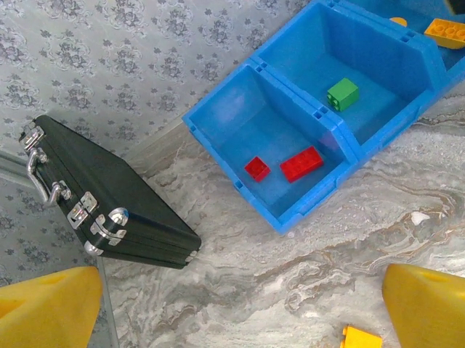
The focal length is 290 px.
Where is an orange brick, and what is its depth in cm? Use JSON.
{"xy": [361, 338], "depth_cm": 34.0}
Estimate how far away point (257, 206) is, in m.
0.383
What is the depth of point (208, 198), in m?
0.534
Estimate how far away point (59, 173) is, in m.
0.382
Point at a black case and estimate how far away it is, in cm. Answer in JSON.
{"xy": [109, 210], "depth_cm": 32.5}
